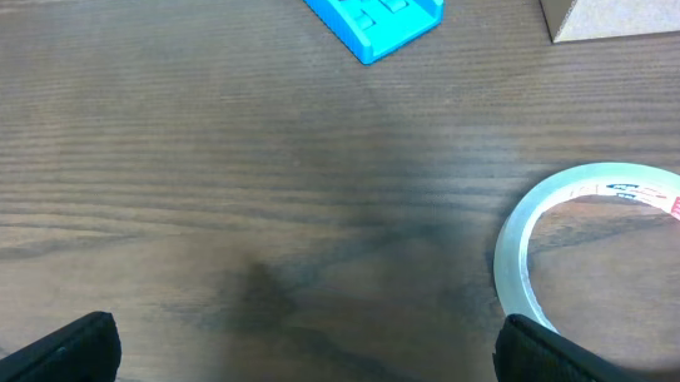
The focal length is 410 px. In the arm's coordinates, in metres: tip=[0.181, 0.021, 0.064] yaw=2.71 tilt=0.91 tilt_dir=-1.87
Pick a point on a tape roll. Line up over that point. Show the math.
Tape roll: at (646, 184)
Going straight down, the gripper lands at: (330, 356)
Error right in the picture: about 0.130 m
Error up in the picture: about 0.063 m
Picture right, in the arm's axes = (cos(yaw), sin(yaw)) = (cos(2.71), sin(2.71)) = (-0.908, 0.418)
Picture up, in the arm's axes = (-sin(yaw), cos(yaw)) = (-0.418, -0.908)
Move = error right * picture right + error up * picture up = 0.130 * (-0.908, 0.418) + 0.063 * (-0.418, -0.908) = (-0.144, -0.003) m
New position = tip + move = (0.181, 0.021) + (-0.144, -0.003) = (0.037, 0.018) m
Distance to move = sqrt((-0.144)^2 + (-0.003)^2) = 0.144 m
Lined up already (within 0.02 m)? 0.144 >= 0.02, so no
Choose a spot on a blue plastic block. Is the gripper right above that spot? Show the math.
Blue plastic block: at (377, 3)
Going straight down, the gripper lands at: (330, 356)
Error right in the picture: about 0.030 m
Error up in the picture: about 0.183 m
Picture right, in the arm's axes = (cos(yaw), sin(yaw)) = (cos(2.71), sin(2.71)) = (-0.908, 0.418)
Picture up, in the arm's axes = (-sin(yaw), cos(yaw)) = (-0.418, -0.908)
Move = error right * picture right + error up * picture up = 0.030 * (-0.908, 0.418) + 0.183 * (-0.418, -0.908) = (-0.104, -0.154) m
New position = tip + move = (0.181, 0.021) + (-0.104, -0.154) = (0.077, -0.133) m
Distance to move = sqrt((-0.104)^2 + (-0.154)^2) = 0.186 m
Lined up (within 0.02 m)? 0.186 >= 0.02, so no
